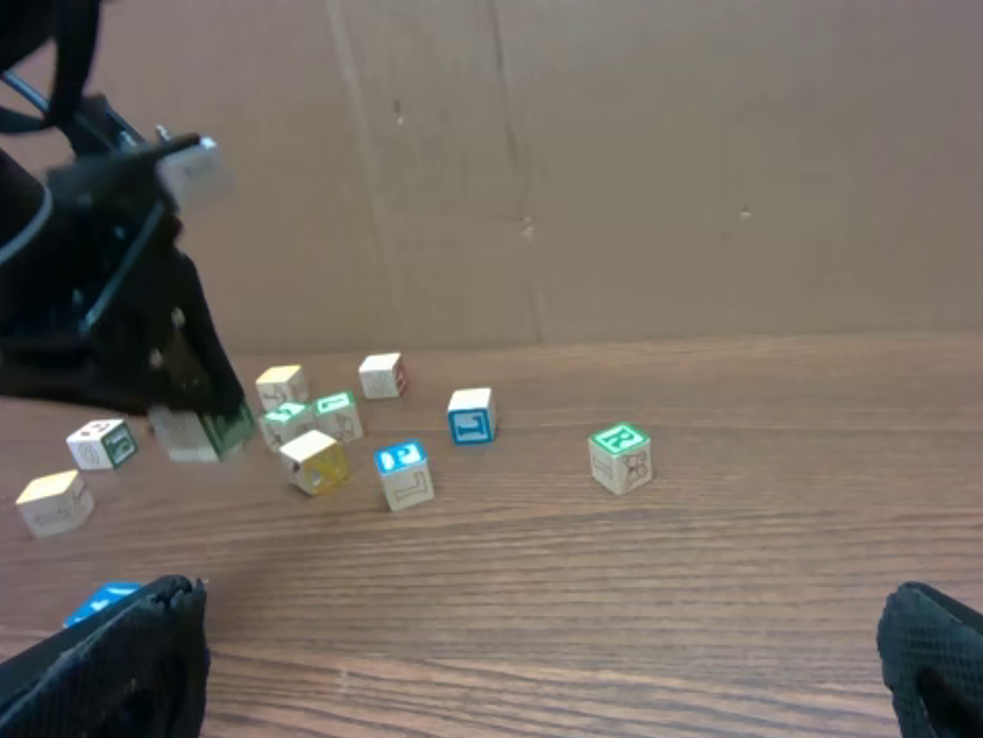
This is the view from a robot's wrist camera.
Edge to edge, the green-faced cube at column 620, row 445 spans 3.7 cm.
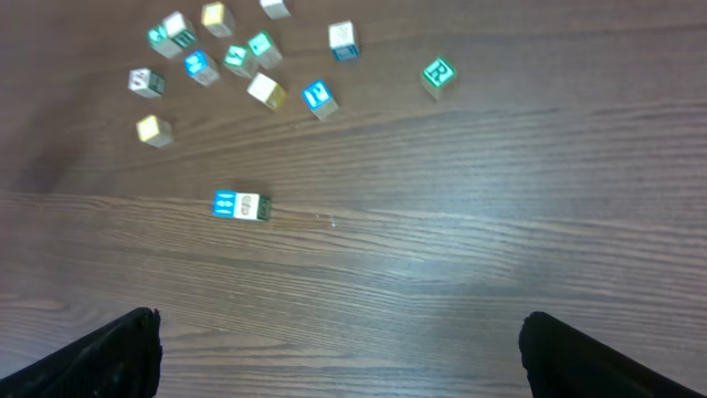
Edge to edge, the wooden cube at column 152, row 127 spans 4.3 cm.
